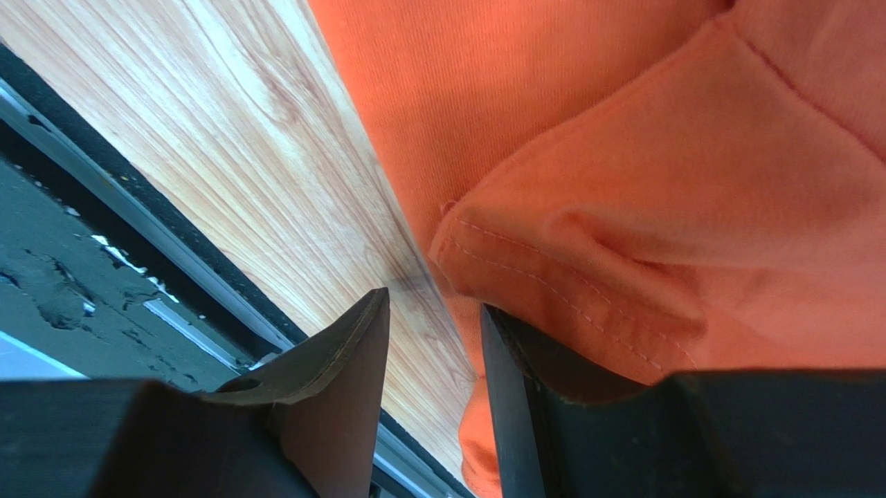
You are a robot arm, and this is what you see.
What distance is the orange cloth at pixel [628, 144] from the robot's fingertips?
7.9 centimetres
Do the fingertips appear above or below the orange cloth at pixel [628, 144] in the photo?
below
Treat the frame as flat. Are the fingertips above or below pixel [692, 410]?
above
